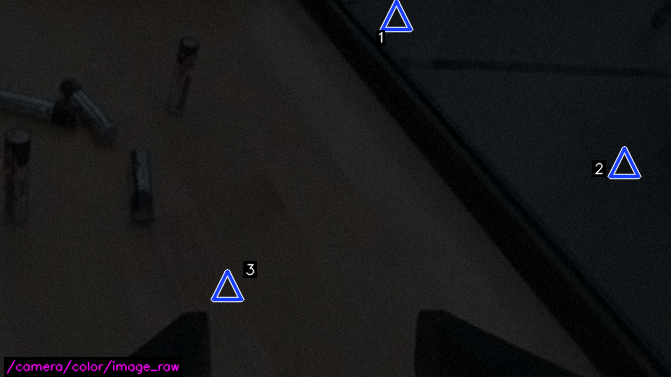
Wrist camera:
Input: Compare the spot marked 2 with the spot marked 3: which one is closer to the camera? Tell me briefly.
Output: The spot marked 3 sits closer.
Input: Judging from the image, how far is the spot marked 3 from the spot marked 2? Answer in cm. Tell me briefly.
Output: ~242.0 cm
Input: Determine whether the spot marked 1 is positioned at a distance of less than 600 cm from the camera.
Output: yes
